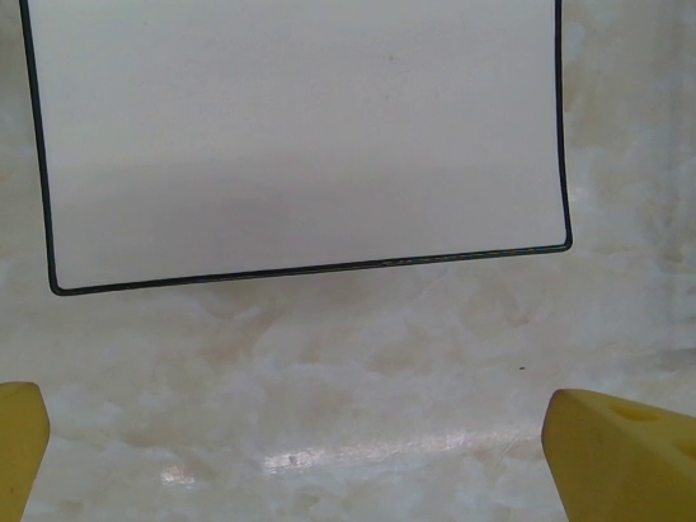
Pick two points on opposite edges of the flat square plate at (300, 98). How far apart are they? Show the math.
True size ≈ 23.6 cm
Edge pixels: (33, 108), (561, 91)
Apparent size = √((561 − 33)² + (108 − 91)²) = 528 px
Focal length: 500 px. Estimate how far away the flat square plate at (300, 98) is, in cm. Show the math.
Depth = focal length × true size ÷ apparent size = 500 × 23.6 ÷ 528 = 22.3 cm
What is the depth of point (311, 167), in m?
0.21
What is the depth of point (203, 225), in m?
0.21
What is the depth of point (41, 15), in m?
0.20
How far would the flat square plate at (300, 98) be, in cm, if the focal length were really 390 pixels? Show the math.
Depth = focal length × true size ÷ apparent size = 390 × 23.6 ÷ 528 = 17.4 cm
